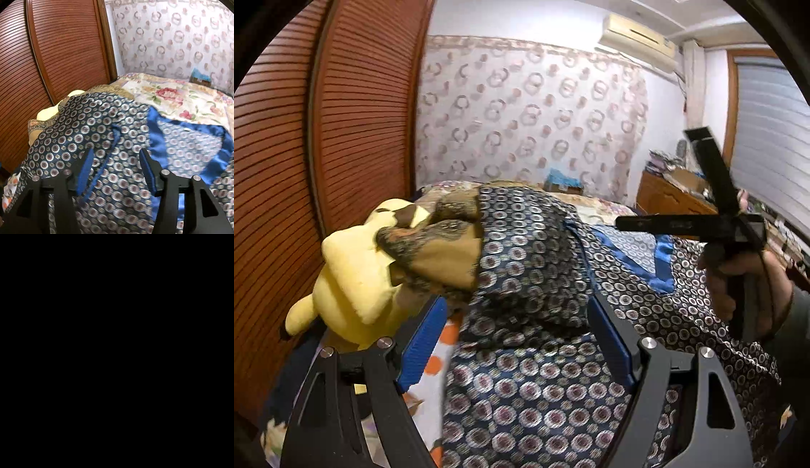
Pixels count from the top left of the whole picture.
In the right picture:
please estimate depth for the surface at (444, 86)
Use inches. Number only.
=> 59.2
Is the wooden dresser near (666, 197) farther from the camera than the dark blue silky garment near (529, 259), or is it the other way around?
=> wooden dresser
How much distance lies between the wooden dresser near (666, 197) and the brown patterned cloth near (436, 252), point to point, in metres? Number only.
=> 2.016
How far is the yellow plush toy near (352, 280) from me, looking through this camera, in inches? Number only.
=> 10.9
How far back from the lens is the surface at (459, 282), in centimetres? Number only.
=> 18.8
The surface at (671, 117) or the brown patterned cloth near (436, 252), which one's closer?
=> brown patterned cloth near (436, 252)
